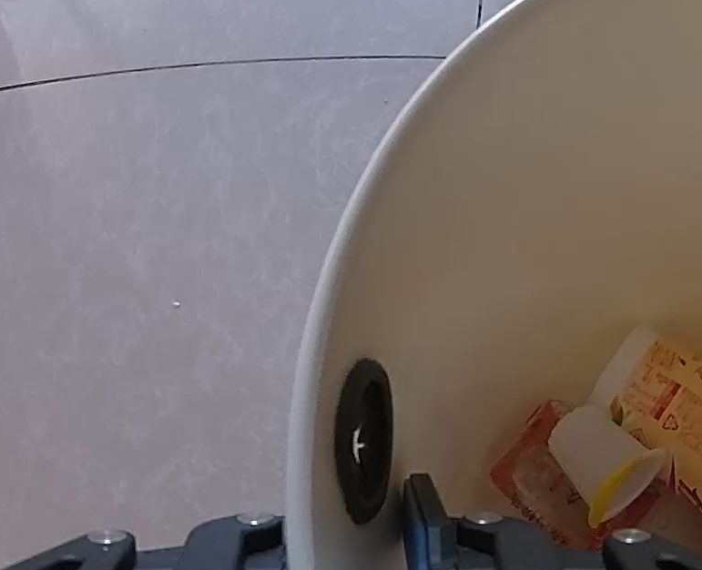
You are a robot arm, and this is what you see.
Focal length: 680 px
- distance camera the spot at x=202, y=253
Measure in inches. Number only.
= 17.6
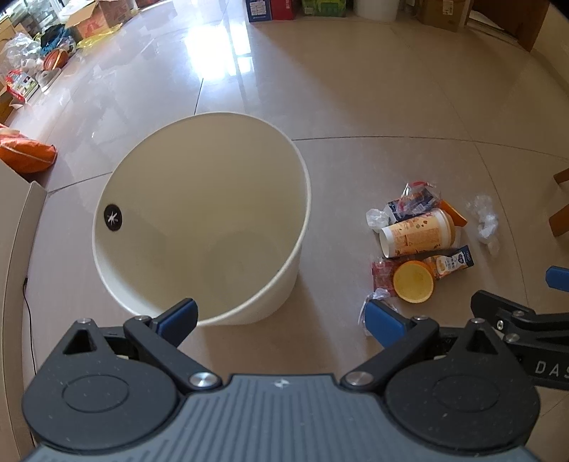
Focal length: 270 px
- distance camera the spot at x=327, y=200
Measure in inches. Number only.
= 20.7
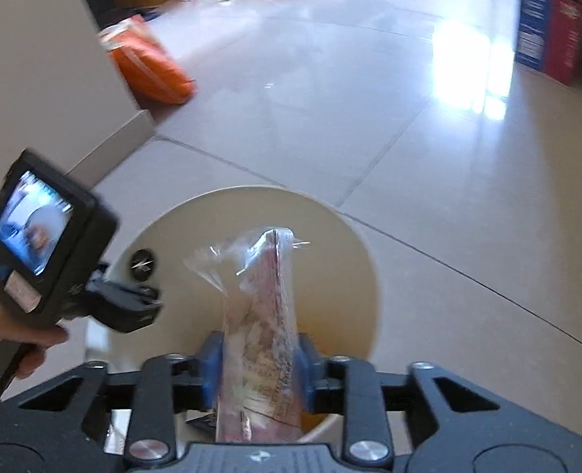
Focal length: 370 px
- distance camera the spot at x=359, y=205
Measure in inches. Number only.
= 25.3
